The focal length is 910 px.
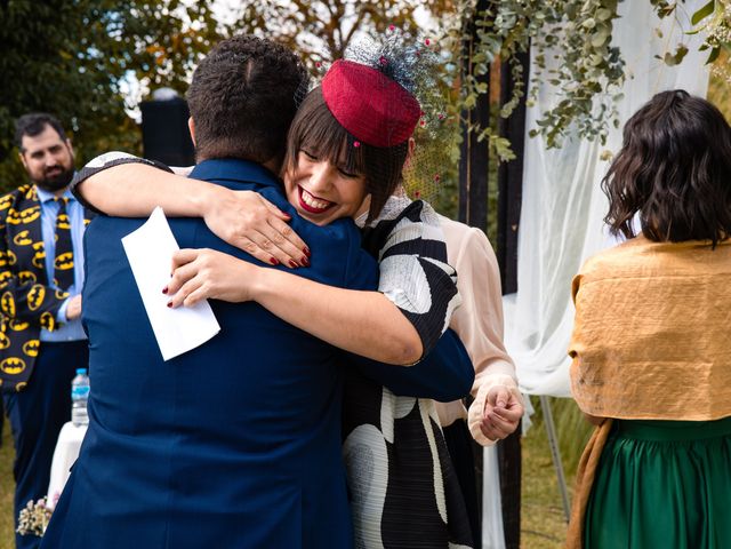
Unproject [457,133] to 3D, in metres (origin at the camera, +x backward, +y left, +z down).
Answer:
(-3.53, -0.36, -0.55)

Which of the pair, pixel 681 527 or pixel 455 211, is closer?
pixel 681 527

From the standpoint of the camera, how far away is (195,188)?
4.78 feet

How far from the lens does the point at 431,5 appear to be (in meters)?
8.20

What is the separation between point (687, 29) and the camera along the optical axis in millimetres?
2820

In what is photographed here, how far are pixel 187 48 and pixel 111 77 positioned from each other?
966 mm

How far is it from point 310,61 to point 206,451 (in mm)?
8858

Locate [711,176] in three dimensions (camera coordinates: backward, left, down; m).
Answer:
(-2.18, -0.82, -0.23)

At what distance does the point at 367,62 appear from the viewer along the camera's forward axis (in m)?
1.54

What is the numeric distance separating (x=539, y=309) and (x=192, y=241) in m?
2.43

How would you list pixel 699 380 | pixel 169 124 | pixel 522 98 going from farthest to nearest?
pixel 169 124 > pixel 522 98 > pixel 699 380

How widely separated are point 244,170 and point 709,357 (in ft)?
4.20

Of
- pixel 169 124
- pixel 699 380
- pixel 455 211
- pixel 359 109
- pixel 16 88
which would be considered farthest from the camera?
pixel 455 211

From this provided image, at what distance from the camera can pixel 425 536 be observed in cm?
156

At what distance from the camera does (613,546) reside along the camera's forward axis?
2318 mm

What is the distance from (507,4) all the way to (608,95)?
0.47 m

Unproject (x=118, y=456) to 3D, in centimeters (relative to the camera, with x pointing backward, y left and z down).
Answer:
(-143, 39, 29)

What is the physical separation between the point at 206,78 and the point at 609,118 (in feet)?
6.47

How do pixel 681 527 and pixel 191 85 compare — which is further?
pixel 681 527

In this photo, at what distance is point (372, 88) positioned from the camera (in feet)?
4.91

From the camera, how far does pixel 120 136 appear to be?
11.7 metres

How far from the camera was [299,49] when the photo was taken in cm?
949

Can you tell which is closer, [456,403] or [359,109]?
[359,109]
